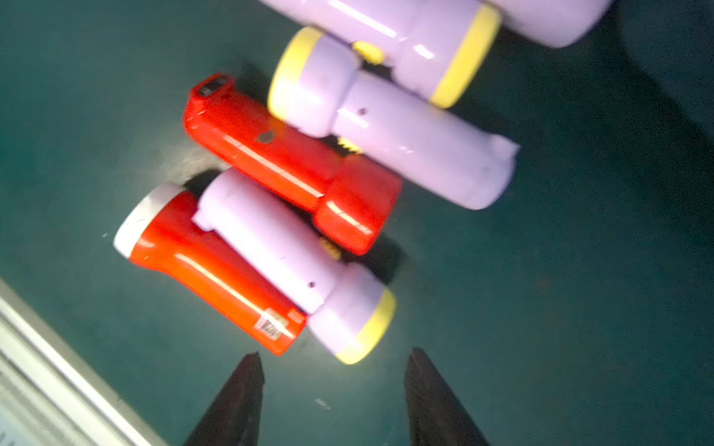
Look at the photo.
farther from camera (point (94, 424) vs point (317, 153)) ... point (94, 424)
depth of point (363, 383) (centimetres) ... 23.5
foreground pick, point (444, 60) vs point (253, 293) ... point (444, 60)
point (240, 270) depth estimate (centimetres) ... 18.6
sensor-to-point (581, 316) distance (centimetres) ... 21.5
